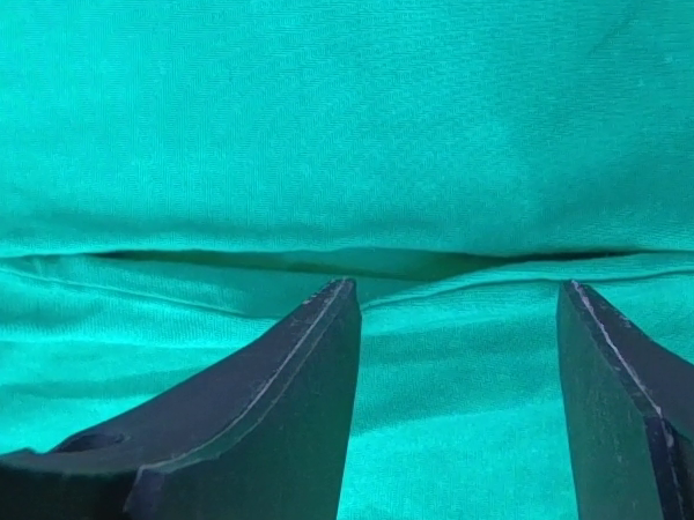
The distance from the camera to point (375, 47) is 9 in.
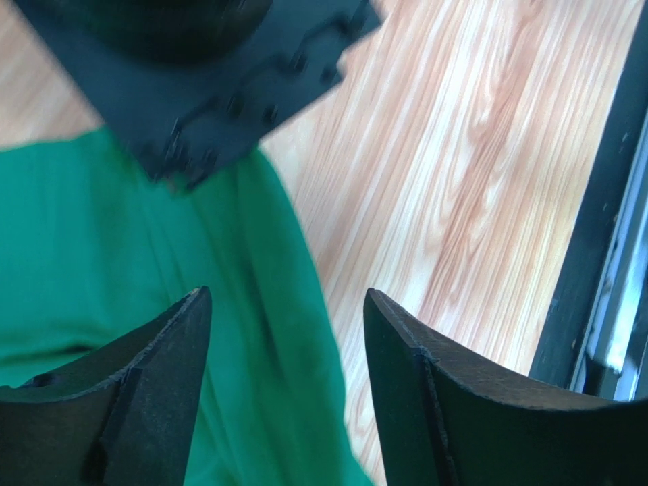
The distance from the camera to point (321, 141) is 10 in.
